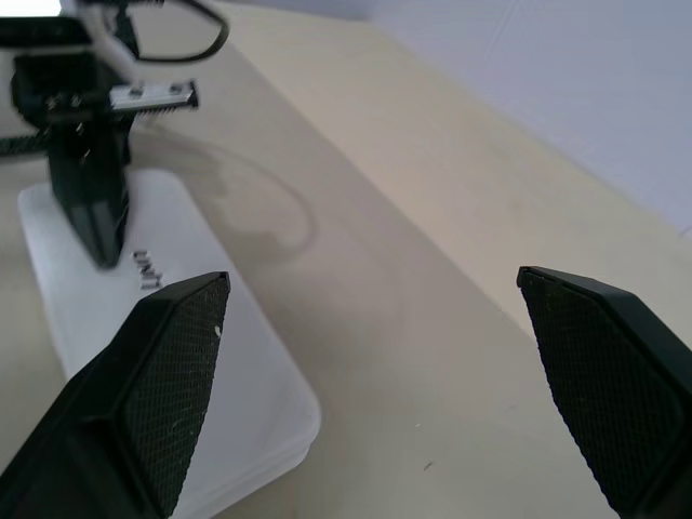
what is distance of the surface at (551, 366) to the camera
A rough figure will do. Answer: 3 inches
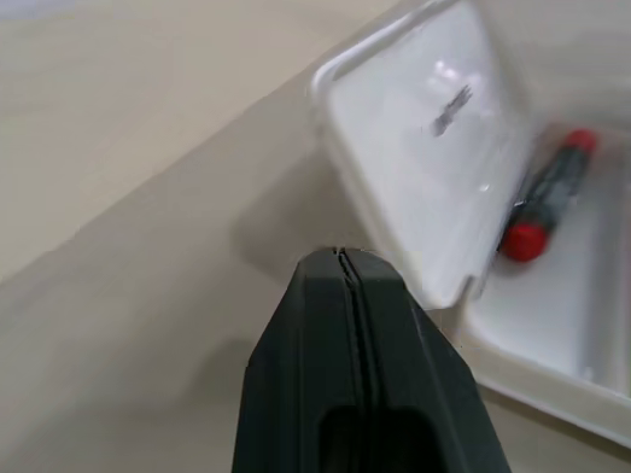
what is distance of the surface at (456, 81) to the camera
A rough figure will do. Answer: 8 inches
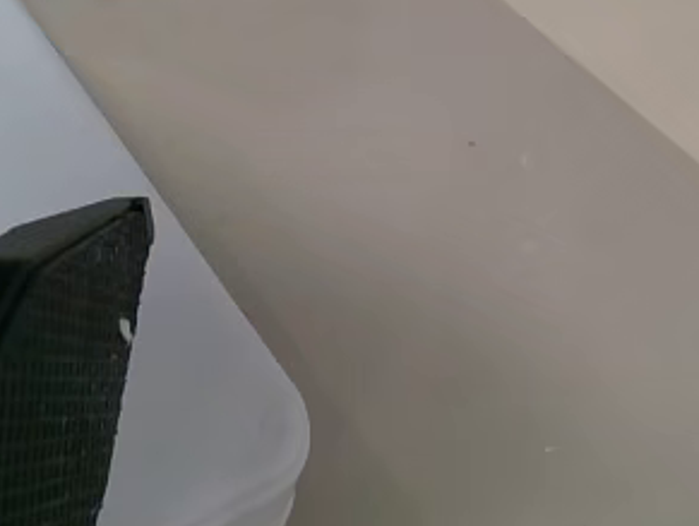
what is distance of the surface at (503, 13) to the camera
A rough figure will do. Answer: 15 inches
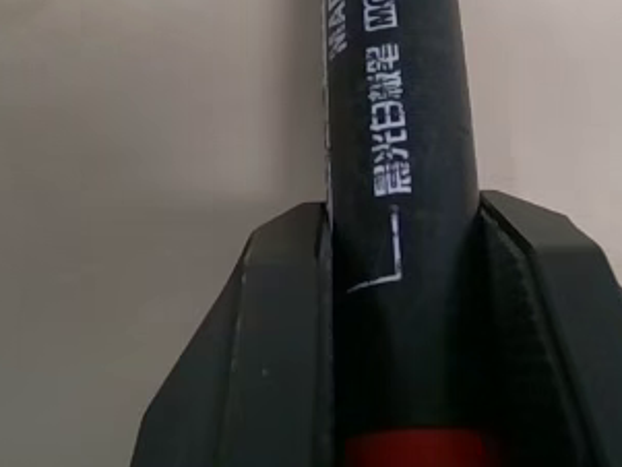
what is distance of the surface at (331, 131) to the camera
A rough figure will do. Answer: 4 inches
